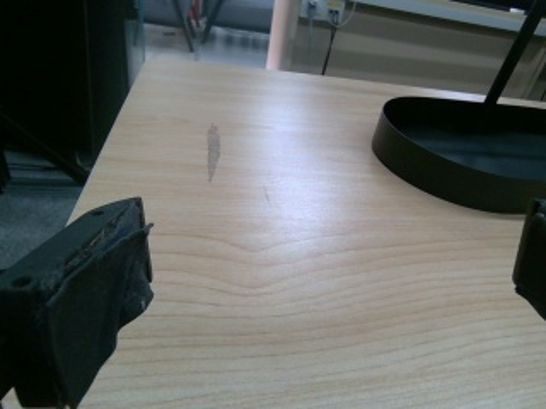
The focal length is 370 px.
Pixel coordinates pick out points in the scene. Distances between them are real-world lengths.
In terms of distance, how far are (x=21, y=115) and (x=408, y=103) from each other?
132.9cm

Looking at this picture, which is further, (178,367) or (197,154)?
(197,154)

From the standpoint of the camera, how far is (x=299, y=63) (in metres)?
1.521

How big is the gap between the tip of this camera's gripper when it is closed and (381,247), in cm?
11.9

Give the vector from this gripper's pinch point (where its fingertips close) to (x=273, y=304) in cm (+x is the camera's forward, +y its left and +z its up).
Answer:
(6.1, 1.6, -4.0)

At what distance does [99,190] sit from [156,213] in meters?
0.040

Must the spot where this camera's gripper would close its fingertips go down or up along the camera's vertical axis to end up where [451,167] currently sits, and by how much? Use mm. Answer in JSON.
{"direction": "up", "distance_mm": 33}

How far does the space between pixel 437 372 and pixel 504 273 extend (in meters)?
0.096

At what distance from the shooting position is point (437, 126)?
377 mm

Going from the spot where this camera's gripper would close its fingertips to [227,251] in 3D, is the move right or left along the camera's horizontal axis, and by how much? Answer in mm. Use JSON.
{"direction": "left", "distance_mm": 40}

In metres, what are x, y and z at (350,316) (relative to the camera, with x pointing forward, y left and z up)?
(0.173, -0.037, -0.053)

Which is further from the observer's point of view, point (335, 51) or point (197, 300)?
point (335, 51)

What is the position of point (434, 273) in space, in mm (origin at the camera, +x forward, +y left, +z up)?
(207, -92, -40)

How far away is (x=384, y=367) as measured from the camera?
15.2 cm

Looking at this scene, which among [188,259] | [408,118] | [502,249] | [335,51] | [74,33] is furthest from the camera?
[335,51]

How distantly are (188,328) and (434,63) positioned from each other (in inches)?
63.27

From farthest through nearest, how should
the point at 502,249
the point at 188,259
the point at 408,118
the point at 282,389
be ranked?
the point at 408,118 → the point at 502,249 → the point at 188,259 → the point at 282,389

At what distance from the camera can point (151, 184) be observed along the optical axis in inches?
9.37

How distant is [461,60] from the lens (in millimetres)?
1444

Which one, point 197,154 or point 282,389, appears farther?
point 197,154

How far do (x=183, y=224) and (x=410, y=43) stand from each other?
1.502 meters

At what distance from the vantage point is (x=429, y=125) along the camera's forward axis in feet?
1.229

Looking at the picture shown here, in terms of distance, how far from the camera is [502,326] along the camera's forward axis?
18.0 cm

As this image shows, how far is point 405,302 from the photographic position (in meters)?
0.184

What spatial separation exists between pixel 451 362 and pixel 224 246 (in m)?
0.122

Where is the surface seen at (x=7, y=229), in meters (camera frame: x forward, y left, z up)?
(1.137, 0.792, -0.074)

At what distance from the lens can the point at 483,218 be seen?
26.5 cm
